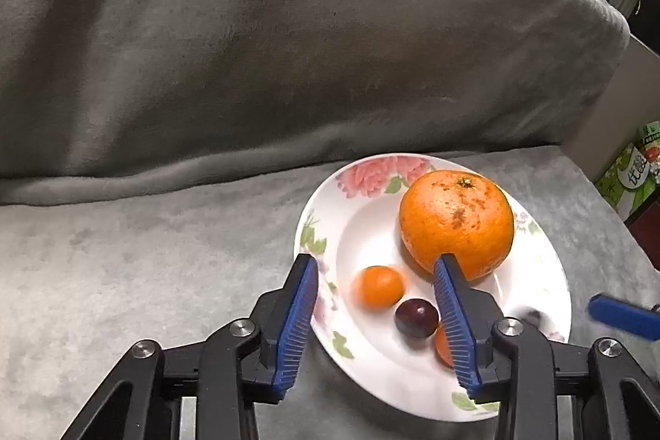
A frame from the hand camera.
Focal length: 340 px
| the floral white plate depth value (m) | 0.21 |
| the blanket-covered backrest depth value (m) | 0.13 |
| the small orange fruit at pixel <381, 285> depth value (m) | 0.18 |
